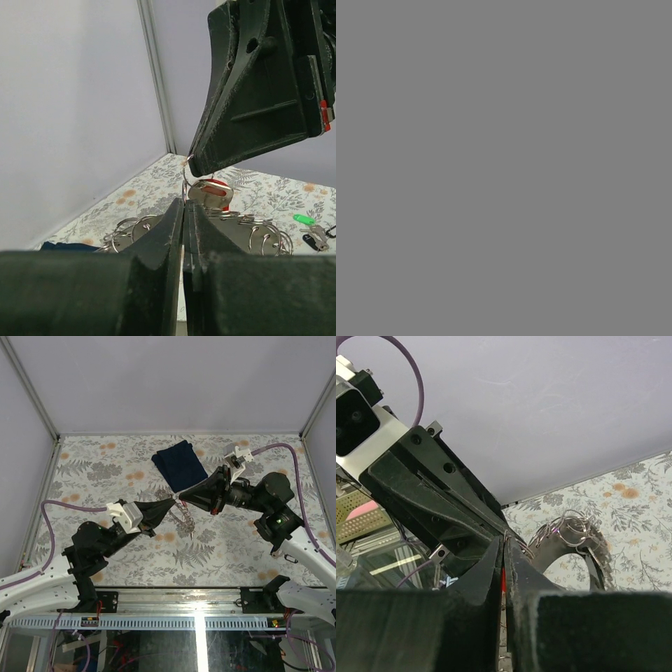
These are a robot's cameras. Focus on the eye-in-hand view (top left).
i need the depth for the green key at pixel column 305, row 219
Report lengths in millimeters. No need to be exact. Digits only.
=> 601
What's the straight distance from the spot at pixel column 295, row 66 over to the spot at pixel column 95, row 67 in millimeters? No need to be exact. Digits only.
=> 700
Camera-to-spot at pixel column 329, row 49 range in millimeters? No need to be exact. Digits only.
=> 184
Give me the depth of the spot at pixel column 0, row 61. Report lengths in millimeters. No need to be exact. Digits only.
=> 600
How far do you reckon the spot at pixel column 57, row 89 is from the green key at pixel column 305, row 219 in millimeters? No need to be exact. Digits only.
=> 678
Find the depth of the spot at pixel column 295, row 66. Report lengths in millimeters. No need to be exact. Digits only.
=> 159
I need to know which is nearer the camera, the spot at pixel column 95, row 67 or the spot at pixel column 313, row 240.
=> spot at pixel column 313, row 240
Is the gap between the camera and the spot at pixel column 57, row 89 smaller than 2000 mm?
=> yes
